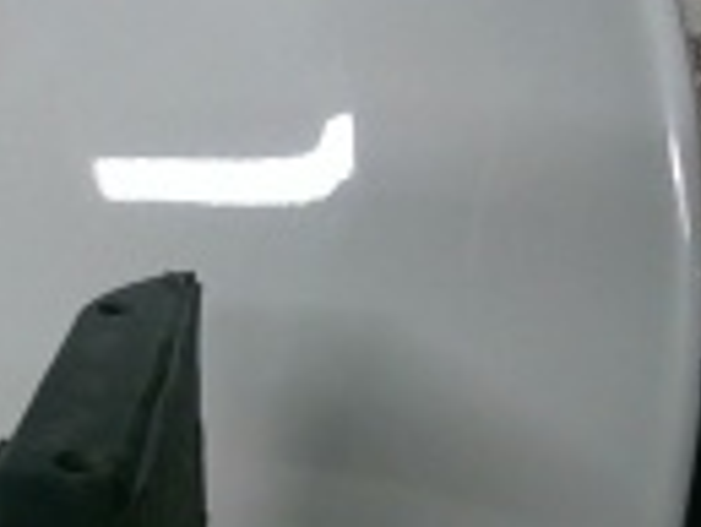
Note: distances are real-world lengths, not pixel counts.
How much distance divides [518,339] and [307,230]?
2.6 centimetres

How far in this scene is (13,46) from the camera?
14.3 cm

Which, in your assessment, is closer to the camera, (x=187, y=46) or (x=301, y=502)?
(x=301, y=502)

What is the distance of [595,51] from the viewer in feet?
0.286

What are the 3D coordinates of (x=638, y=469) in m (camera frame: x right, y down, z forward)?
(0.020, 0.015, 0.084)

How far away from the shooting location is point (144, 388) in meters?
0.080

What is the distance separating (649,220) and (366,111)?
0.029 metres

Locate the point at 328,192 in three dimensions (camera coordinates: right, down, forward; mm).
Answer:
(-2, -6, 106)

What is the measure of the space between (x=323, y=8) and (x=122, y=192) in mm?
36

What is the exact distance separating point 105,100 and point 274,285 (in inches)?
1.45

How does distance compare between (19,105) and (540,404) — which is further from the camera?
(19,105)

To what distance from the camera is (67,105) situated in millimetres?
138

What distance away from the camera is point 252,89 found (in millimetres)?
116

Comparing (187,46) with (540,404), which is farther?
(187,46)

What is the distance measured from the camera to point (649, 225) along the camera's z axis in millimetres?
84

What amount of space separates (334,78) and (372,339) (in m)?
0.024

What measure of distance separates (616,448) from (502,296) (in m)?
0.015

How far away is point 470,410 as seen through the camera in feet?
0.303

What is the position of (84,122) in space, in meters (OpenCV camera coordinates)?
(-0.031, -0.016, 0.136)

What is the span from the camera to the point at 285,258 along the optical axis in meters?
0.111

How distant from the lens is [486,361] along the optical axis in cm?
9.2
